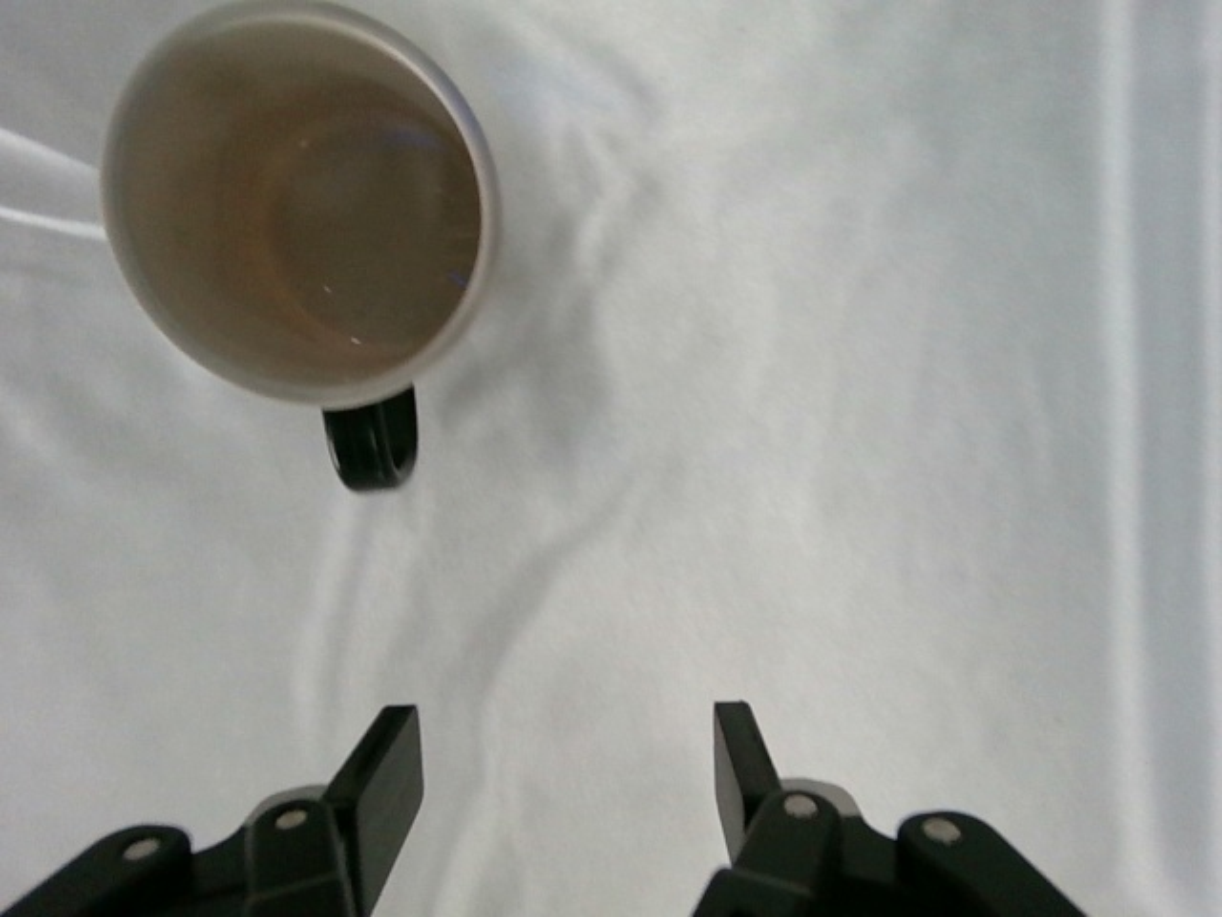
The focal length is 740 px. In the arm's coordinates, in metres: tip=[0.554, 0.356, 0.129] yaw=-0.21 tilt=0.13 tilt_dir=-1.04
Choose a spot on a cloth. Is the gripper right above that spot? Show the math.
Cloth: at (821, 421)
Spot straight below the gripper: (555, 544)
Offset right in the picture ~ 0.106 m
Offset up in the picture ~ 0.047 m
Picture right, in the arm's axes = (cos(yaw), sin(yaw)) = (cos(-0.21), sin(-0.21)) = (0.978, -0.208)
Picture up, in the arm's axes = (-sin(yaw), cos(yaw)) = (0.208, 0.978)
Move = offset right * picture right + offset up * picture up = 0.106 * (0.978, -0.208) + 0.047 * (0.208, 0.978) = (0.113, 0.024) m
Target = tip + move = (0.554, 0.356) + (0.113, 0.024) = (0.667, 0.380) m
Length of the move = sqrt(0.113**2 + 0.024**2) = 0.116 m
Lined up (within 0.02 m)? 0.116 >= 0.02, so no
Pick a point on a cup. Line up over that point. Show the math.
Cup: at (298, 182)
Spot straight below the gripper: (555, 544)
Offset right in the picture ~ -0.083 m
Offset up in the picture ~ 0.134 m
Picture right, in the arm's axes = (cos(yaw), sin(yaw)) = (cos(-0.21), sin(-0.21)) = (0.978, -0.208)
Picture up, in the arm's axes = (-sin(yaw), cos(yaw)) = (0.208, 0.978)
Move = offset right * picture right + offset up * picture up = -0.083 * (0.978, -0.208) + 0.134 * (0.208, 0.978) = (-0.053, 0.148) m
Target = tip + move = (0.554, 0.356) + (-0.053, 0.148) = (0.501, 0.504) m
Length of the move = sqrt((-0.053)**2 + 0.148**2) = 0.157 m
Lined up before moving (within 0.02 m)? 0.157 >= 0.02, so no
